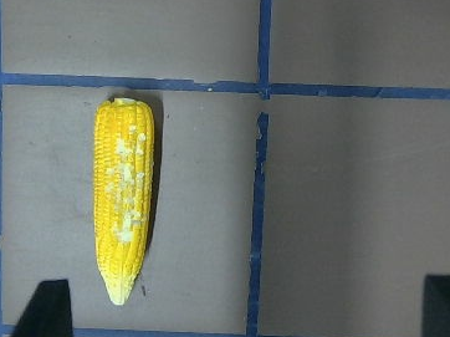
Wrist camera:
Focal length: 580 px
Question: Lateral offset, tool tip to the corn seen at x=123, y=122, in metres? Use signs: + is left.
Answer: 0.076

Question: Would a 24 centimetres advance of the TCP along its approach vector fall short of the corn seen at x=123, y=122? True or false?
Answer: true

